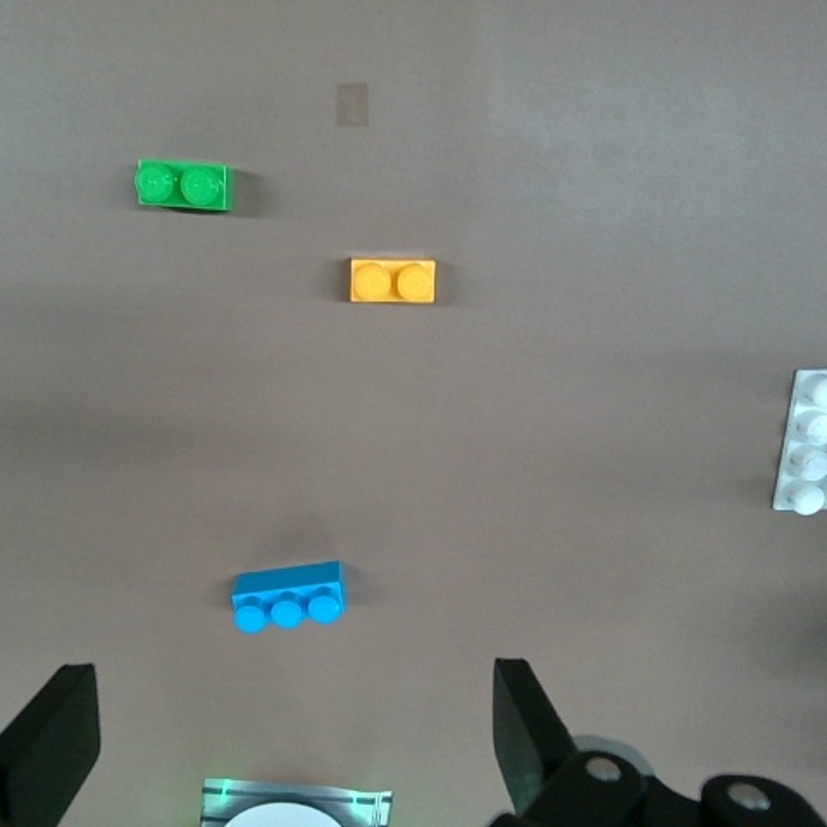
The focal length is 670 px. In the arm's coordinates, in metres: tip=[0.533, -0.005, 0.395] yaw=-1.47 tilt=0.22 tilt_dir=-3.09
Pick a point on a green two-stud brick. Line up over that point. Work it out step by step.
Green two-stud brick: pixel (185, 185)
Spot straight below the gripper: (333, 346)
Offset right in the image: about -0.099 m
Offset up in the image: about 0.126 m
Image right, in the arm's axes = (cos(yaw), sin(yaw)) = (cos(-1.47), sin(-1.47)) = (0.101, -0.995)
Image up, in the arm's axes = (-sin(yaw), cos(yaw)) = (0.995, 0.101)
Move = offset right * image right + offset up * image up = -0.099 * (0.101, -0.995) + 0.126 * (0.995, 0.101) = (0.115, 0.111) m
Target = tip + move = (0.533, -0.005) + (0.115, 0.111) = (0.648, 0.106) m
Distance to move = sqrt(0.115^2 + 0.111^2) = 0.160 m
Already lined up (within 0.02 m)? 0.160 >= 0.02, so no
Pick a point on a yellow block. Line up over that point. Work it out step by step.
Yellow block: pixel (379, 279)
Spot straight below the gripper: (333, 346)
Offset right in the image: about 0.036 m
Offset up in the image: about 0.058 m
Image right, in the arm's axes = (cos(yaw), sin(yaw)) = (cos(-1.47), sin(-1.47)) = (0.101, -0.995)
Image up, in the arm's axes = (-sin(yaw), cos(yaw)) = (0.995, 0.101)
Move = offset right * image right + offset up * image up = 0.036 * (0.101, -0.995) + 0.058 * (0.995, 0.101) = (0.061, -0.030) m
Target = tip + move = (0.533, -0.005) + (0.061, -0.030) = (0.594, -0.035) m
Distance to move = sqrt(0.061^2 + (-0.030)^2) = 0.068 m
Already lined up (within 0.02 m)? 0.068 >= 0.02, so no
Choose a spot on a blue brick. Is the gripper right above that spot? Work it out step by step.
Blue brick: pixel (279, 595)
Spot straight below the gripper: (333, 346)
Offset right in the image: about -0.049 m
Offset up in the image: about -0.211 m
Image right, in the arm's axes = (cos(yaw), sin(yaw)) = (cos(-1.47), sin(-1.47)) = (0.101, -0.995)
Image up, in the arm's axes = (-sin(yaw), cos(yaw)) = (0.995, 0.101)
Move = offset right * image right + offset up * image up = -0.049 * (0.101, -0.995) + (-0.211) * (0.995, 0.101) = (-0.215, 0.027) m
Target = tip + move = (0.533, -0.005) + (-0.215, 0.027) = (0.318, 0.022) m
Distance to move = sqrt((-0.215)^2 + 0.027^2) = 0.217 m
Lined up (within 0.02 m)? 0.217 >= 0.02, so no
